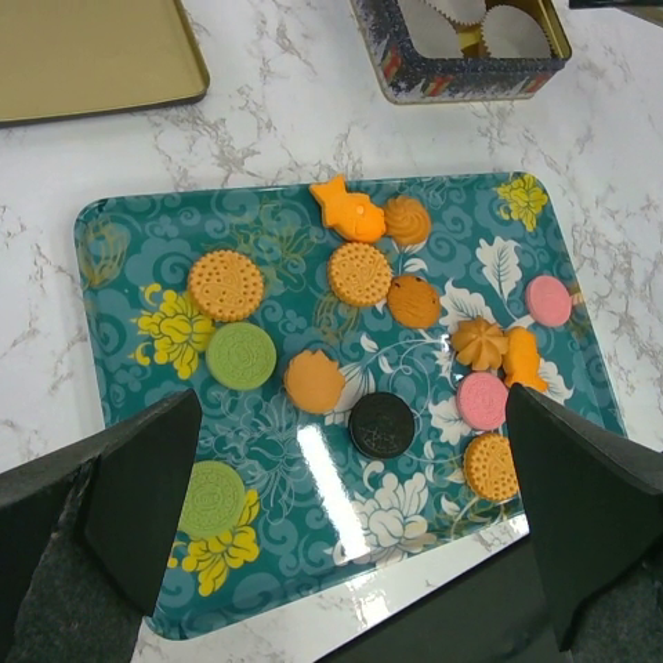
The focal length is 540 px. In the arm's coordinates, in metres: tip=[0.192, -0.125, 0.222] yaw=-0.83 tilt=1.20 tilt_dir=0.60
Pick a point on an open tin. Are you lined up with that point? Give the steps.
Open tin: pixel (459, 79)
Where the gripper would land if it went straight down: (239, 455)
Offset right in the image ≈ 0.157 m
Offset up in the image ≈ 0.306 m
Image right, in the arm's axes = (cos(yaw), sin(yaw)) = (cos(-0.83), sin(-0.83)) = (0.675, -0.738)
Image up, in the arm's axes = (-sin(yaw), cos(yaw)) = (0.738, 0.675)
Move = offset right × image right + offset up × image up = 0.157 × (0.675, -0.738) + 0.306 × (0.738, 0.675) = (0.332, 0.091) m
New position = tip + move = (0.192, -0.125) + (0.332, 0.091) = (0.524, -0.034) m
Length of the move = √(0.332² + 0.091²) = 0.344 m
Lined up (within 0.02 m)? 0.344 ≥ 0.02, so no
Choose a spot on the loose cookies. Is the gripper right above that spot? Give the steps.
Loose cookies: pixel (359, 274)
Where the gripper would land if it went straight down: (239, 455)
Offset right in the image ≈ 0.075 m
Offset up in the image ≈ 0.128 m
Image right, in the arm's axes = (cos(yaw), sin(yaw)) = (cos(-0.83), sin(-0.83)) = (0.675, -0.738)
Image up, in the arm's axes = (-sin(yaw), cos(yaw)) = (0.738, 0.675)
Move = offset right × image right + offset up × image up = 0.075 × (0.675, -0.738) + 0.128 × (0.738, 0.675) = (0.145, 0.031) m
New position = tip + move = (0.192, -0.125) + (0.145, 0.031) = (0.337, -0.094) m
Length of the move = √(0.145² + 0.031²) = 0.148 m
Lined up (within 0.02 m)? 0.148 ≥ 0.02, so no
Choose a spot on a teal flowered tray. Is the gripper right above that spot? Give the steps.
Teal flowered tray: pixel (127, 256)
Where the gripper would land if it went straight down: (239, 455)
Offset right in the image ≈ -0.079 m
Offset up in the image ≈ 0.122 m
Image right, in the arm's axes = (cos(yaw), sin(yaw)) = (cos(-0.83), sin(-0.83)) = (0.675, -0.738)
Image up, in the arm's axes = (-sin(yaw), cos(yaw)) = (0.738, 0.675)
Move = offset right × image right + offset up × image up = -0.079 × (0.675, -0.738) + 0.122 × (0.738, 0.675) = (0.037, 0.141) m
New position = tip + move = (0.192, -0.125) + (0.037, 0.141) = (0.229, 0.016) m
Length of the move = √(0.037² + 0.141²) = 0.146 m
Lined up (within 0.02 m)? 0.146 ≥ 0.02, so no
